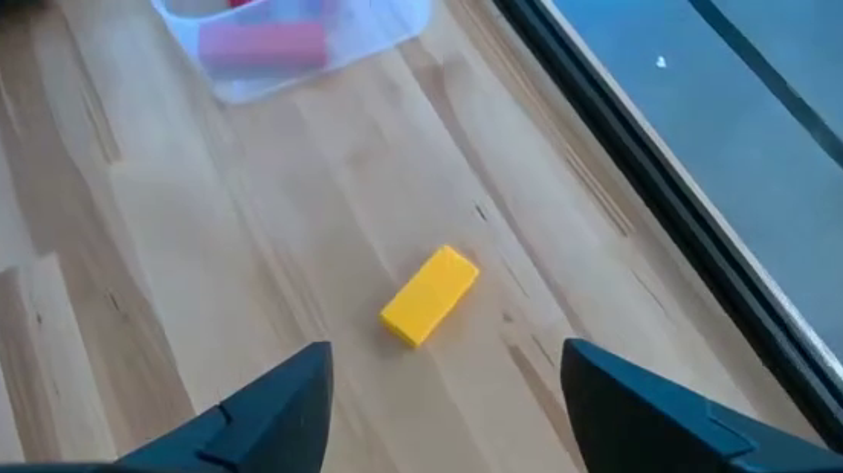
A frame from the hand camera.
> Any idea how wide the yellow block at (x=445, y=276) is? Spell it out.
one inch
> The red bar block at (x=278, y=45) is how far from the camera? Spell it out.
fourteen inches
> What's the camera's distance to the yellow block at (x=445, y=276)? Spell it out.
twelve inches
